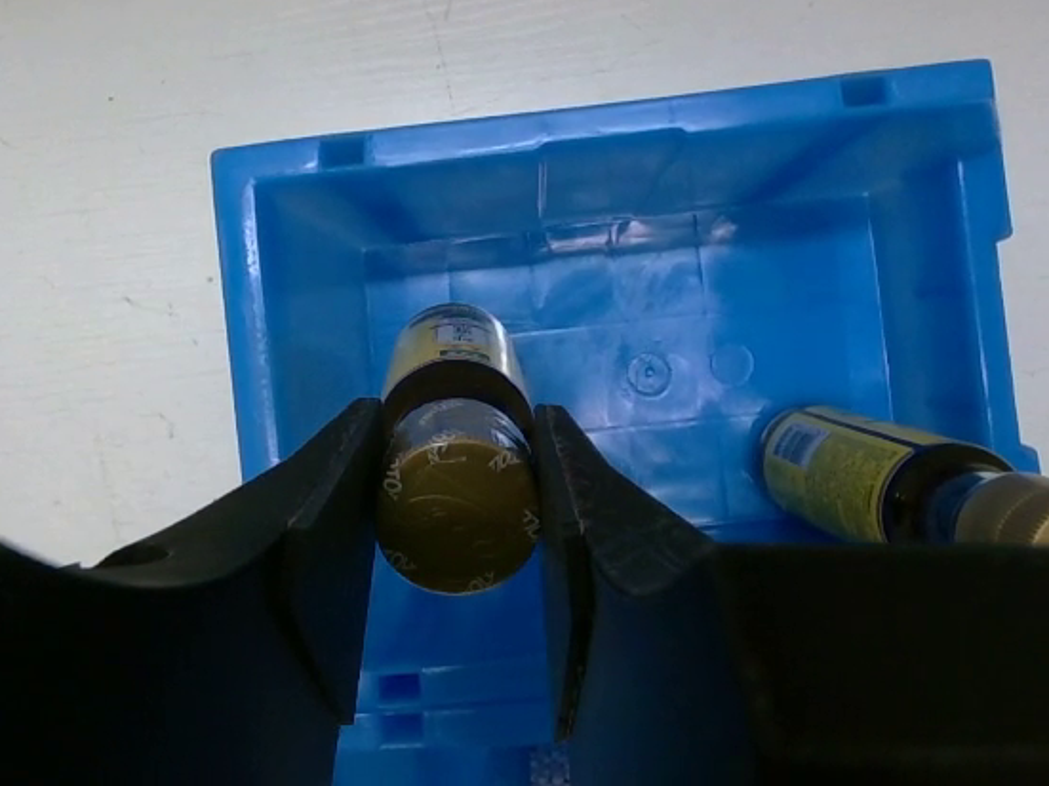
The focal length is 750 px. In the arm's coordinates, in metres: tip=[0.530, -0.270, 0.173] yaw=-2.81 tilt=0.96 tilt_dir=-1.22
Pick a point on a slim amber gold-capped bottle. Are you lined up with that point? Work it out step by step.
Slim amber gold-capped bottle: at (452, 491)
Going straight down, the gripper lands at: (459, 420)
Gap right in the picture: about 0.001 m
Gap up in the picture: about -0.010 m
Picture right, in the arm's axes = (cos(yaw), sin(yaw)) = (cos(-2.81), sin(-2.81)) = (-0.946, -0.326)
Picture up, in the arm's axes = (-sin(yaw), cos(yaw)) = (0.326, -0.946)
Move = gap right * picture right + gap up * picture up = 0.001 * (-0.946, -0.326) + (-0.010) * (0.326, -0.946) = (-0.004, 0.009) m
Target = tip + move = (0.530, -0.270) + (-0.004, 0.009) = (0.526, -0.261) m
Distance to move = sqrt((-0.004)^2 + 0.009^2) = 0.010 m
Lined up (within 0.02 m)? 0.010 < 0.02, so yes
